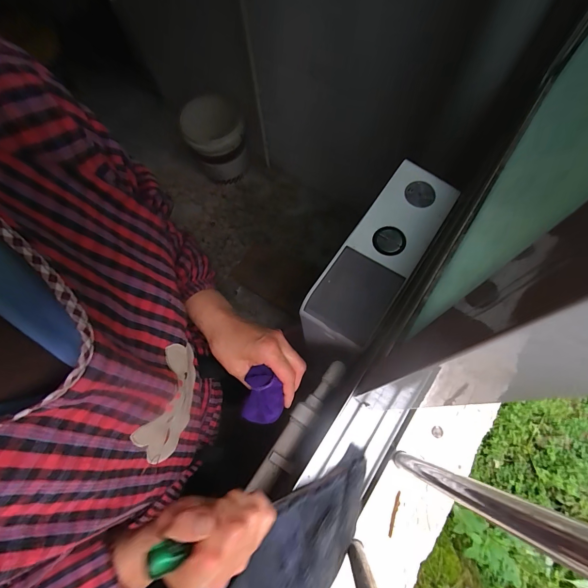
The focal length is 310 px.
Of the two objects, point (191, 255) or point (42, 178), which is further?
point (191, 255)

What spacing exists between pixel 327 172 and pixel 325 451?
4.610 feet

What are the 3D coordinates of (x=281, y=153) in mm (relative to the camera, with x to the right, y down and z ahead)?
(-56, -686, 1557)

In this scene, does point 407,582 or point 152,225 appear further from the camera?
point 407,582

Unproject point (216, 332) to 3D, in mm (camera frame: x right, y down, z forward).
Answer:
(-90, 46, 377)

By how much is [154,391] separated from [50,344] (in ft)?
0.26

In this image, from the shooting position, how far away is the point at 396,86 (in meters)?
1.00

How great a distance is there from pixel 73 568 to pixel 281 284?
4.277ft

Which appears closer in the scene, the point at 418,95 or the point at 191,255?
the point at 191,255

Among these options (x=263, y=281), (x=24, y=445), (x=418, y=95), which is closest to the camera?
(x=24, y=445)

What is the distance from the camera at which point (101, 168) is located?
0.800ft

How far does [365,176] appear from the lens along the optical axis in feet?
4.92

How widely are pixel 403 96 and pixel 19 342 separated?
1.18 m

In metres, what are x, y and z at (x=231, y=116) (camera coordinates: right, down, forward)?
(-0.261, -0.759, 1.379)

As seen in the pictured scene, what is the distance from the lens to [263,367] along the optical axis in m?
0.37

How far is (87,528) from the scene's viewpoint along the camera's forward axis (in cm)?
22.1

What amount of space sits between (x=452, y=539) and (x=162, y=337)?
2.52 metres

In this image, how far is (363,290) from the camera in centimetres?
50.7

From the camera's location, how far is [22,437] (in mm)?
177

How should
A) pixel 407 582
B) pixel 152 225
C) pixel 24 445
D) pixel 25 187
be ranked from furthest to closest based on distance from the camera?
1. pixel 407 582
2. pixel 152 225
3. pixel 25 187
4. pixel 24 445

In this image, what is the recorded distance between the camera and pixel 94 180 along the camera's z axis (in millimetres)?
236

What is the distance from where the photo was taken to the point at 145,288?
0.860 feet

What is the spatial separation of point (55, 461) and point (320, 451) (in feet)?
0.88
